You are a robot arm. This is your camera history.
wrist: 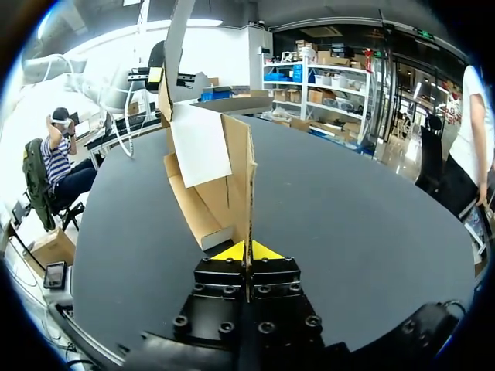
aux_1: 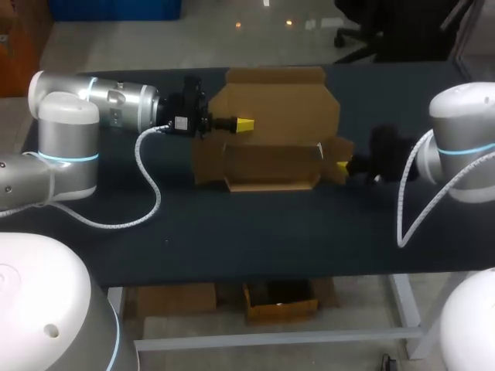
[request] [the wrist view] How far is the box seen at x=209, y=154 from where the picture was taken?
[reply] Approx. 10.9 cm.
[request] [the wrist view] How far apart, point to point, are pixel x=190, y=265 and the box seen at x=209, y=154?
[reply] Approx. 11.6 cm.
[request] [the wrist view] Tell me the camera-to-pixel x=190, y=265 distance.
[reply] Approx. 14.7 cm.
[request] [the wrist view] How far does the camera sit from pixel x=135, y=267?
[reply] Approx. 13.4 cm.
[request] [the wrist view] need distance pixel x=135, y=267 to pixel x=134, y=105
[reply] Approx. 175.1 cm.
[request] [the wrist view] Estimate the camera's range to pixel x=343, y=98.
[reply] Approx. 209.8 cm.
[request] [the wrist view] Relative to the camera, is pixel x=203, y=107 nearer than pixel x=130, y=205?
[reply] No.
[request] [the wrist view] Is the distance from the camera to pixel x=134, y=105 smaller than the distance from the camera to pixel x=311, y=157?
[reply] No.
